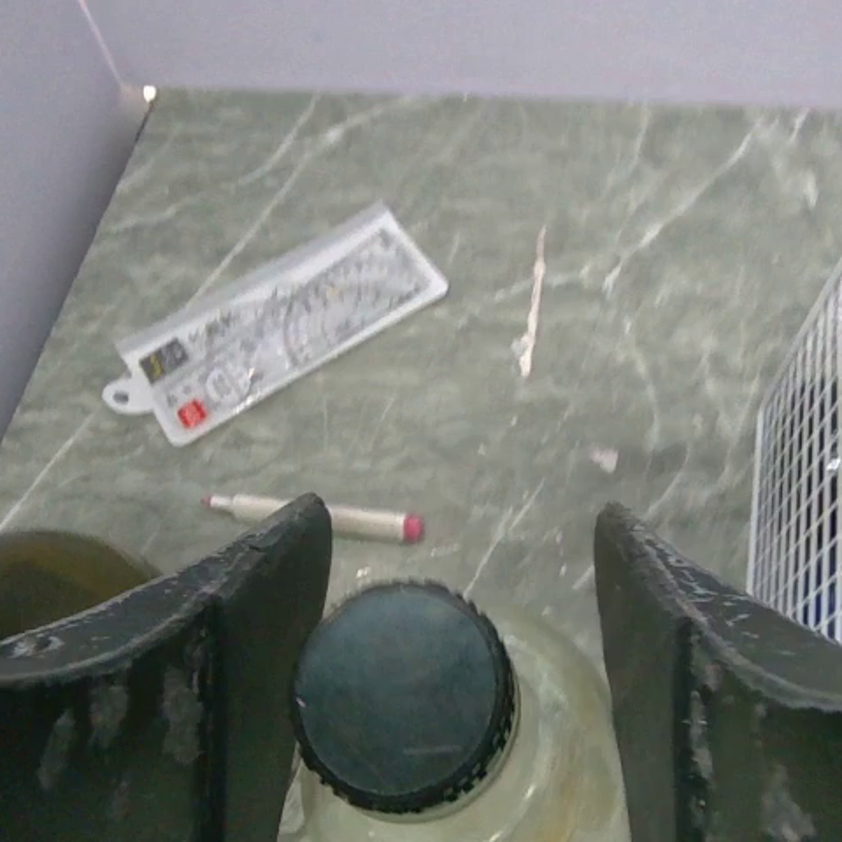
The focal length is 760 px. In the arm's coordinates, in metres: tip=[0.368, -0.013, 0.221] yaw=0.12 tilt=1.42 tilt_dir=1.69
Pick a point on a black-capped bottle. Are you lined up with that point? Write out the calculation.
Black-capped bottle: at (402, 721)
Spot straight below the gripper: (493, 711)
Offset right in the image ~ -0.005 m
Offset up in the image ~ -0.043 m
Image right, in the arm's axes = (cos(yaw), sin(yaw)) = (cos(0.12), sin(0.12)) = (0.993, 0.120)
Image up, in the arm's axes = (-sin(yaw), cos(yaw)) = (-0.120, 0.993)
Move = offset right * image right + offset up * image up = -0.005 * (0.993, 0.120) + (-0.043) * (-0.120, 0.993) = (0.000, -0.043) m
Goal = tip + move = (0.368, -0.013) + (0.000, -0.043) = (0.368, -0.056) m
Distance to move = sqrt(0.000**2 + (-0.043)**2) = 0.043 m
Lined up (within 0.02 m)? 0.043 >= 0.02, so no
